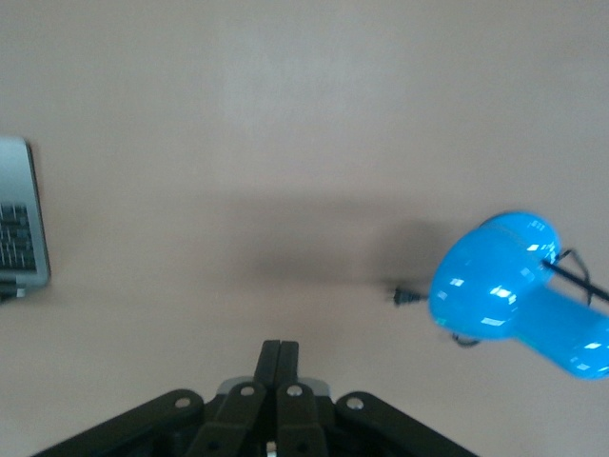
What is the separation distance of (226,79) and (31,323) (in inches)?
19.13

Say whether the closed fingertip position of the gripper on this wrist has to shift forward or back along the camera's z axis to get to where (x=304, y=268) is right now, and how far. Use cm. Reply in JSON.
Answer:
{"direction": "forward", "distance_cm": 39.1}

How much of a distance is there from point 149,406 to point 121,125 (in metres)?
0.483

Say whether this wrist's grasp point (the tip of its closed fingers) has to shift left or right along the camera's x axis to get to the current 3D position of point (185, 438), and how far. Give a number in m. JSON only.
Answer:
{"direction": "left", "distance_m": 0.024}

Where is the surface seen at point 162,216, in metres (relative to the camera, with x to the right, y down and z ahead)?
(-0.210, -0.019, 0.533)

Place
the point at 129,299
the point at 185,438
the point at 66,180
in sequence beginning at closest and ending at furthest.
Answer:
the point at 185,438 → the point at 66,180 → the point at 129,299

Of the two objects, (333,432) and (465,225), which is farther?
(465,225)

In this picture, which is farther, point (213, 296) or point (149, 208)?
point (213, 296)

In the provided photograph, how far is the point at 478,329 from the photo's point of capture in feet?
1.045

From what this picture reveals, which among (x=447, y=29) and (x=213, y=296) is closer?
(x=447, y=29)

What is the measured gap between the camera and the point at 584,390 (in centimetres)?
61.5

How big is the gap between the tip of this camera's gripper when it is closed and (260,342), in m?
0.445

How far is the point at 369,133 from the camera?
0.505 metres

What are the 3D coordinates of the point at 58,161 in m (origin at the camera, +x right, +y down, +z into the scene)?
(-0.348, -0.096, 0.511)

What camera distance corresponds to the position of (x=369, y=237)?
1.782ft

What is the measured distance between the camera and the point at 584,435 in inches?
25.17

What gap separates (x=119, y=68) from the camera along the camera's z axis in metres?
0.480

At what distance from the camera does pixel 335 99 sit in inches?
19.39

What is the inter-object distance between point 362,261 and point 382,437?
18.18 inches

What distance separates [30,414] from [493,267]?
0.755 metres

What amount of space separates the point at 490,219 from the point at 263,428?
51.1 centimetres

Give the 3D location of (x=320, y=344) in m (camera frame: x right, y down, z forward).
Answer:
(0.021, 0.183, 0.589)

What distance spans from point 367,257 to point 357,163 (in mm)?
141

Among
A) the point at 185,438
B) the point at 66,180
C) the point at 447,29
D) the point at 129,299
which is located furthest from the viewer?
the point at 129,299

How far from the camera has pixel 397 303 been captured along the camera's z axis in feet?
1.819

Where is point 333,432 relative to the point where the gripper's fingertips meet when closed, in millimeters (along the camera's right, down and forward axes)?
(19, 0, -56)

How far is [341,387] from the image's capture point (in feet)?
2.002
